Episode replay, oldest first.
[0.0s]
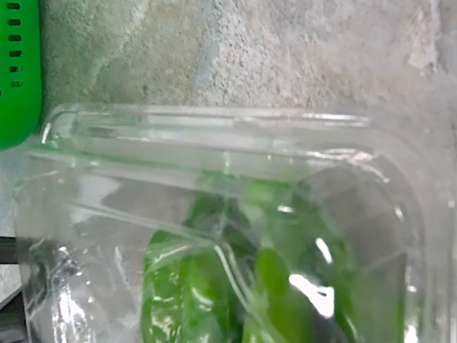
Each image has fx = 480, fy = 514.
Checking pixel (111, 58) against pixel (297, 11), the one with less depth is pixel (297, 11).
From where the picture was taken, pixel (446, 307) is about 5.2 inches away.
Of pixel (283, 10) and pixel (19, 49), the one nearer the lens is pixel (283, 10).
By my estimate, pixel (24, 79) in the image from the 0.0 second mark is 10.5 inches from the camera.
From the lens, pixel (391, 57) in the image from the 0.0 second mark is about 5.3 inches away.
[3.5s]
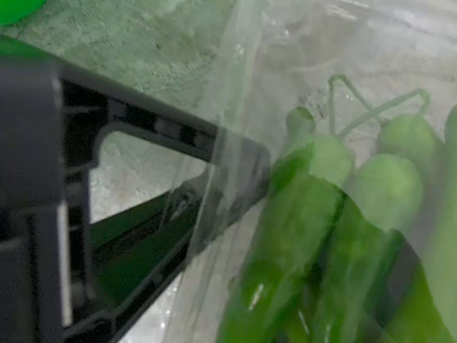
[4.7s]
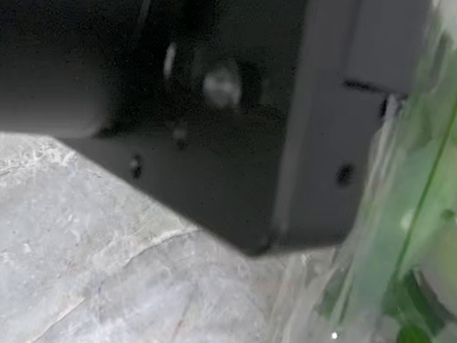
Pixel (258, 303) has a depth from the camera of 6.8 inches.
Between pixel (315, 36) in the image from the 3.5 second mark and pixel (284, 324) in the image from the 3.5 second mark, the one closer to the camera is pixel (284, 324) in the image from the 3.5 second mark.
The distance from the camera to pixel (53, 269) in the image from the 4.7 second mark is 7.4 inches.
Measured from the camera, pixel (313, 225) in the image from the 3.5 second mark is 5.3 inches away.
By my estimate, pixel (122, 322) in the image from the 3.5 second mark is 4.4 inches from the camera.
